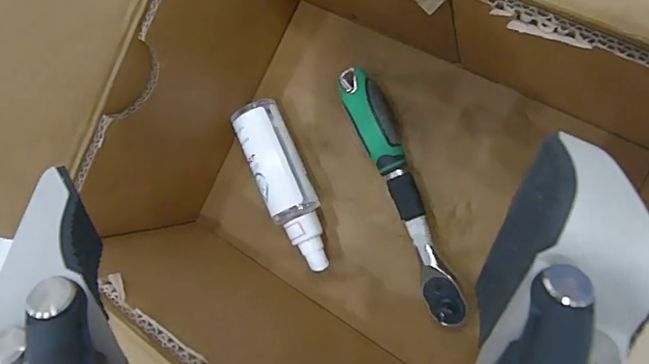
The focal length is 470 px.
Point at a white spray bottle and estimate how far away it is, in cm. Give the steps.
Location: (276, 183)
Endpoints: (250, 104), (321, 270)
Apparent size = √((321 − 250)² + (270 − 104)²) = 181 px
Physical size ≈ 14.5 cm
Distance from the camera = focal length × physical size / apparent size = 470 × 14.5 / 181 = 37.7 cm
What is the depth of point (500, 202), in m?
0.34
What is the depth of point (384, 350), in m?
0.37
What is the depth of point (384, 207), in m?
0.37
